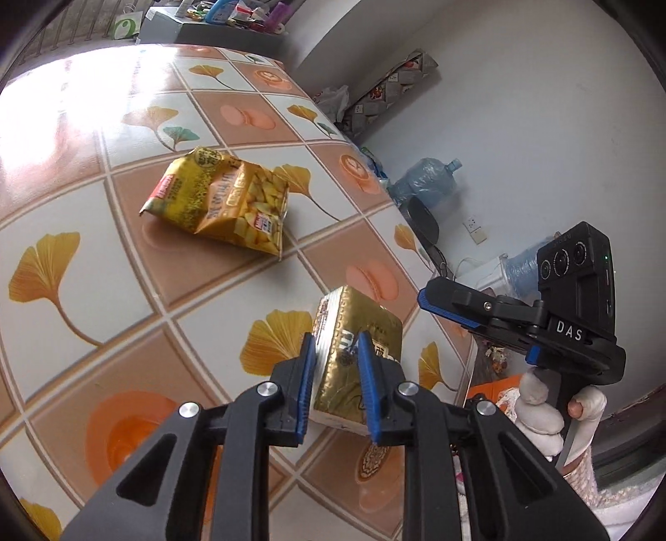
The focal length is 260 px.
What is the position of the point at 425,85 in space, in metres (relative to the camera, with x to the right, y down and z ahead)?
(0.553, -1.171, 1.138)

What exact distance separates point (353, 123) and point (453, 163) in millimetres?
647

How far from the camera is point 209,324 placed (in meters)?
0.115

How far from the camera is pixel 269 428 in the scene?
66 mm

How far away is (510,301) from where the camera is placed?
0.400ft

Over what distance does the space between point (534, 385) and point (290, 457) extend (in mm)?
174

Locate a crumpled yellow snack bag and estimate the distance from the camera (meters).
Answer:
(217, 204), 0.130 meters

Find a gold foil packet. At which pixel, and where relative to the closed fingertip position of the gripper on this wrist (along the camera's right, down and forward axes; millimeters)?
[369,316], offset (21, -14, 15)

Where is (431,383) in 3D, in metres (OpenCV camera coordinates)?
(0.085, 0.090, 0.199)

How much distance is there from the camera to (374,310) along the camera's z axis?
0.149 m

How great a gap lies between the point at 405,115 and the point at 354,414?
5.471 ft

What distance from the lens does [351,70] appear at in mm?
1106

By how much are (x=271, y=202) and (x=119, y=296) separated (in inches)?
4.16

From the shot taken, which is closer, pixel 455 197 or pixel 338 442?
pixel 338 442

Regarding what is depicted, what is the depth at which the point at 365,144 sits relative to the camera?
153.6 centimetres

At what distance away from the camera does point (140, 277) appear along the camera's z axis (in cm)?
9.9

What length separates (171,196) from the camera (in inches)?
4.46

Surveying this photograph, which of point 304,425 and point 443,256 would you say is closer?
point 304,425

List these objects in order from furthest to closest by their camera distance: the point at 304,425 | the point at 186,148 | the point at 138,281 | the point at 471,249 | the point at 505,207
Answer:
the point at 471,249, the point at 505,207, the point at 186,148, the point at 138,281, the point at 304,425
